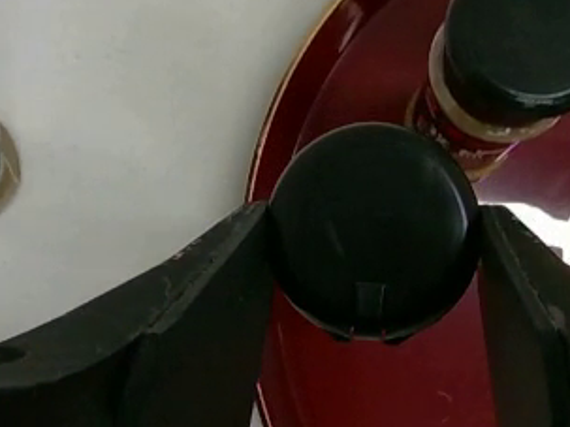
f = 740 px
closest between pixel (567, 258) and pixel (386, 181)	Pixel (386, 181).
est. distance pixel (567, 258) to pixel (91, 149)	17.8 centimeters.
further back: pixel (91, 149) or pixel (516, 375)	Pixel (91, 149).
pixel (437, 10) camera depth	27.2 centimeters.
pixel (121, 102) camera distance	27.8 centimeters.
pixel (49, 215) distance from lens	27.4 centimeters.
